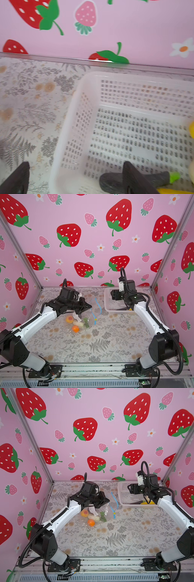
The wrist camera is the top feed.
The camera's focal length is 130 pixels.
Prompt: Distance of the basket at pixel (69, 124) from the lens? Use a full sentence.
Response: Relative to the camera, the basket at pixel (69, 124) sits at a depth of 266mm.

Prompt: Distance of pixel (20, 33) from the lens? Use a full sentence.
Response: Relative to the camera, pixel (20, 33) sits at a depth of 459mm.

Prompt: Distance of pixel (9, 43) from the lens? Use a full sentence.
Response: Relative to the camera, pixel (9, 43) sits at a depth of 514mm.

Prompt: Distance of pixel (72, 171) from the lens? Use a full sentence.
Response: Relative to the camera, pixel (72, 171) sits at a depth of 281mm.

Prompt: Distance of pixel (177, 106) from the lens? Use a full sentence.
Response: Relative to the camera, pixel (177, 106) sits at a depth of 332mm.

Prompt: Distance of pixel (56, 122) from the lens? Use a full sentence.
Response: Relative to the camera, pixel (56, 122) sits at a depth of 378mm.

